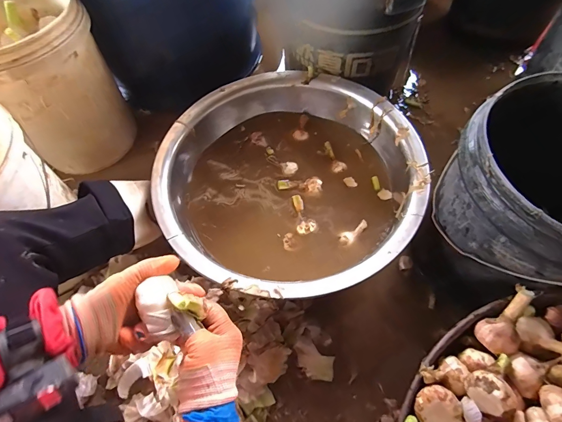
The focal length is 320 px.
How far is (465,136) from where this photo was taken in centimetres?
48.8

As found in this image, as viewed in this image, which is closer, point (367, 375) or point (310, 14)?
point (367, 375)

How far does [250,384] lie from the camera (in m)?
0.576

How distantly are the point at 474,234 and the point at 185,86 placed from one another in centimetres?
99.3

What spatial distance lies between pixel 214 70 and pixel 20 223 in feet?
2.710

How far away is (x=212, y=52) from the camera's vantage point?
3.397 feet

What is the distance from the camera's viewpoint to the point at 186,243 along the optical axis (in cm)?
60.4

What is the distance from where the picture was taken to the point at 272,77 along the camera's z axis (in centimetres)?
82.3

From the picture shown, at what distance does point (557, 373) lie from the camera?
0.421 m

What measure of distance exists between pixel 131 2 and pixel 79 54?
0.197 m

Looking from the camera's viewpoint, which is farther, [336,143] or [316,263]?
[336,143]

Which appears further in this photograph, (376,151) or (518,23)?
(518,23)

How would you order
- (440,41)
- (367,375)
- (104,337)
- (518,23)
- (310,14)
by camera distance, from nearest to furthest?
(104,337)
(367,375)
(310,14)
(518,23)
(440,41)

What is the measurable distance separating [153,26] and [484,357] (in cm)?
103.5

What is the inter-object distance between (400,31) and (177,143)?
583mm

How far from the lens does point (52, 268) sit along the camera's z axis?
47.6 cm

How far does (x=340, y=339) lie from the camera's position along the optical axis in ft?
2.186

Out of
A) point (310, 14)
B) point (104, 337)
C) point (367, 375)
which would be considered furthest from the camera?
point (310, 14)

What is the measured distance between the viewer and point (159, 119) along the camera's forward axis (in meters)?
1.040

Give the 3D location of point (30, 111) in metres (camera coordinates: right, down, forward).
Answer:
(-0.551, -0.218, 0.703)

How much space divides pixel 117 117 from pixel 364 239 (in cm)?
73.2

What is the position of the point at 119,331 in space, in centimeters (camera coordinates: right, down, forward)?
(-18.7, 13.9, 37.0)

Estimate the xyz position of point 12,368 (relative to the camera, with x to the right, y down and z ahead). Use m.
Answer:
(-0.258, 0.152, 0.308)
